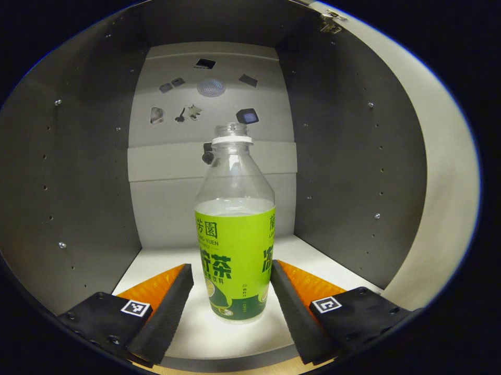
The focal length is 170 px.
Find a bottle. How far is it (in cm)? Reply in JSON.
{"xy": [235, 202], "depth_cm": 10.6}
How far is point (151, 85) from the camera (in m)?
0.287
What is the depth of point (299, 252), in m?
0.267
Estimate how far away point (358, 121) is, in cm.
15.4
